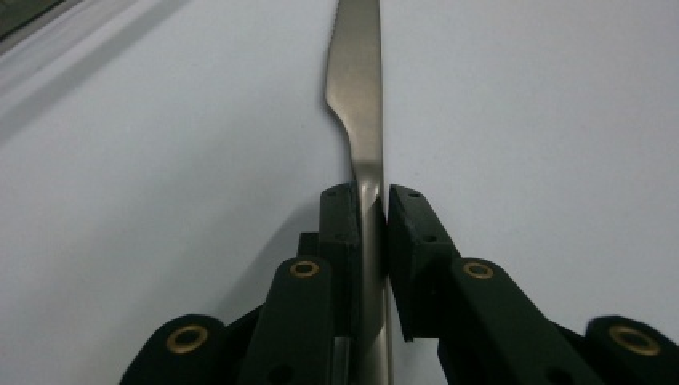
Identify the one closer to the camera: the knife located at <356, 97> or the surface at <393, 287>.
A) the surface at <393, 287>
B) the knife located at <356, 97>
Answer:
A
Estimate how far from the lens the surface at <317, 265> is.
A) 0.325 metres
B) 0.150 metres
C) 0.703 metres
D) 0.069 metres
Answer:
D
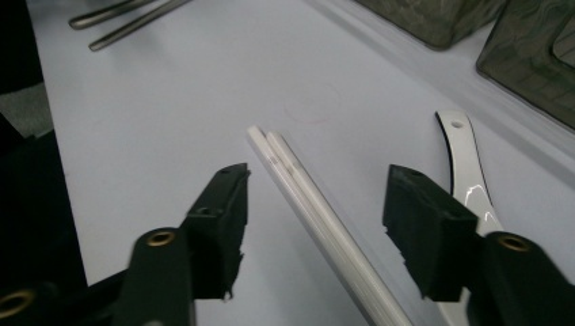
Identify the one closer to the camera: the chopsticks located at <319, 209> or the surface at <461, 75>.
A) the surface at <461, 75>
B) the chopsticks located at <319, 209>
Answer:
B
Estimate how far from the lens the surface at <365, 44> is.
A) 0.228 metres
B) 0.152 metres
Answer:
A
